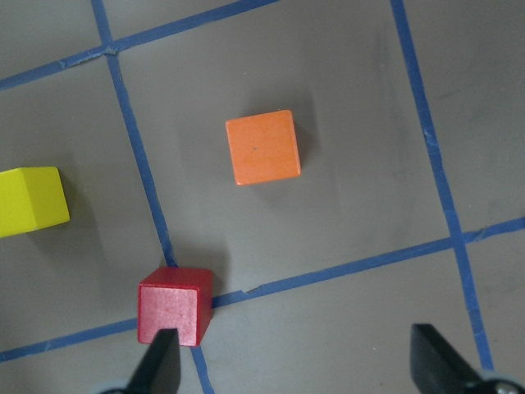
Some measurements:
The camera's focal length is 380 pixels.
Which direction, right or left, do you sweep the yellow cube @ (34, 204) to get it farther from the gripper, as the camera sees it? Answer: Left.
Which word wrongly describes where the red block @ (174, 295) is relative to the yellow cube @ (34, 204), left or right? Answer: Left.
Panning which way, left or right, would be a mistake if you want the red block @ (174, 295) centred in the shot? Answer: Right.
Sweeping a ruler's edge bottom-to-top across the picture, which object does it meet first, the red block @ (174, 295) or the yellow cube @ (34, 204)? Answer: The red block.
Trimming the image from the top edge downward, which of the red block @ (174, 295) or the yellow cube @ (34, 204) stays visible longer? Answer: The red block.
